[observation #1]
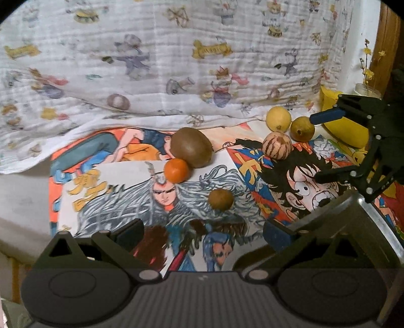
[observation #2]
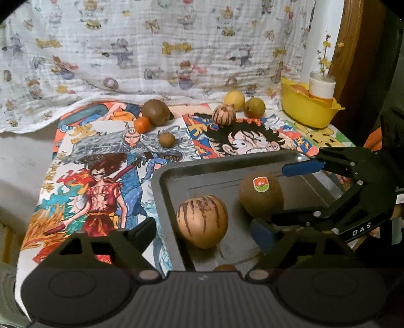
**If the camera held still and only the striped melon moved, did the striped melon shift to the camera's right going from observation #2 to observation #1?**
yes

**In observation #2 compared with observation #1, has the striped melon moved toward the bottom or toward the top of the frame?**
toward the bottom

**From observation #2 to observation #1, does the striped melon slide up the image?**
yes

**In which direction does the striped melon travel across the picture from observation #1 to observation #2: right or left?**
left

